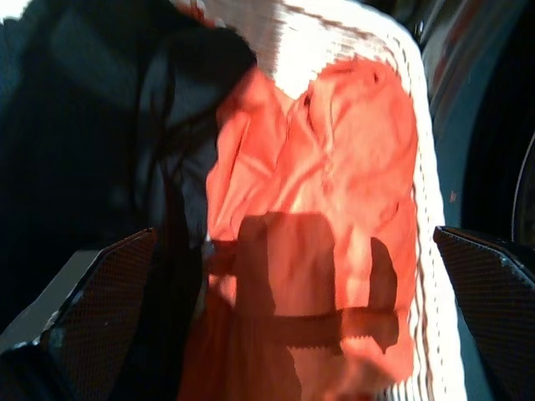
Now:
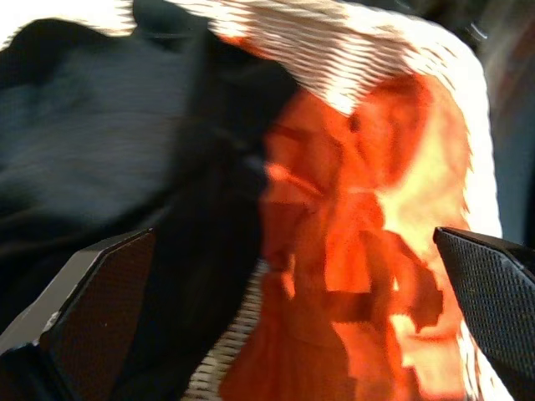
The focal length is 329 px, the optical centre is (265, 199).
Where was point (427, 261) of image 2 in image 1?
[379, 233]
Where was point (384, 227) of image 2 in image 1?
[337, 200]
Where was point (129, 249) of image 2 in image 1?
on the gripper
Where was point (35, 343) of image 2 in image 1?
on the gripper
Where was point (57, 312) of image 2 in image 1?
on the gripper
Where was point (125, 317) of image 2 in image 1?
on the gripper
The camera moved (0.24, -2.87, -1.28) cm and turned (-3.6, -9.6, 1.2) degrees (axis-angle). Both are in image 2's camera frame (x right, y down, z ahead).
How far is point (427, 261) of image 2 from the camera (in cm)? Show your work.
Same point in image 1: (379, 233)
Lens distortion: small
Corrected for the turn = (379, 233) rotated by (3.6, 9.6, -1.2) degrees = (445, 211)
Parallax in y = 211 - 261 = -50 px
Pixels from centre = 211 - 199 = 12 px
Depth = (focal length · move down - pixels from centre · move ahead) / parallax = (329 · (-2.87) - 12 · (-1.28)) / (-50) = (-944.23 - (-15.36)) / (-50) = -928.87 / (-50) = 18.6 cm
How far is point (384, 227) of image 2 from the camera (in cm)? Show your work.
Same point in image 1: (337, 200)
Lens distortion: small
Corrected for the turn = (337, 200) rotated by (3.6, 9.6, -1.2) degrees = (398, 177)
Parallax in y = 177 - 227 = -50 px
Pixels from centre = 177 - 199 = -22 px
Depth = (focal length · move down - pixels from centre · move ahead) / parallax = (329 · (-2.87) - (-22) · (-1.28)) / (-50) = (-944.23 - 28.16) / (-50) = -972.39 / (-50) = 19.4 cm
